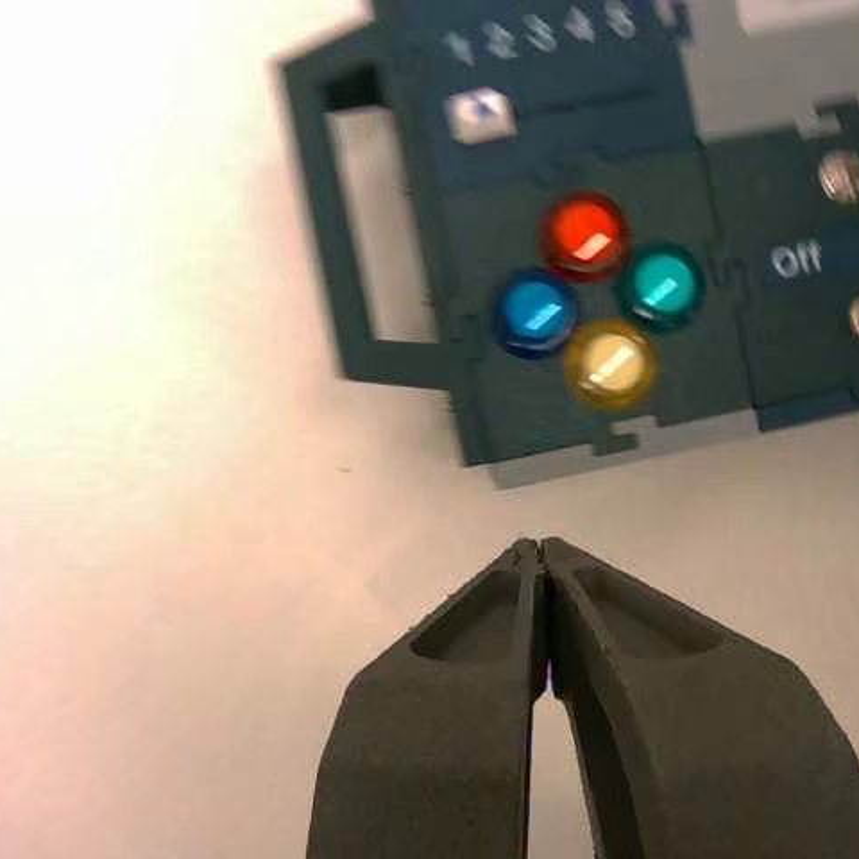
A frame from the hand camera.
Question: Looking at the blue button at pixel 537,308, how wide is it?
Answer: About 2.8 cm, judging by the image.

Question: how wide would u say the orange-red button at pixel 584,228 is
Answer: That'd be about 3.0 cm.

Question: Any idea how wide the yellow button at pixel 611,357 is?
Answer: Best guess: 3.3 cm.

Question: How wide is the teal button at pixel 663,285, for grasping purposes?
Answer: Around 2.8 cm, I'd say.

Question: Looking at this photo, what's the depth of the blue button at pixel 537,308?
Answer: I'd say 27.7 cm.

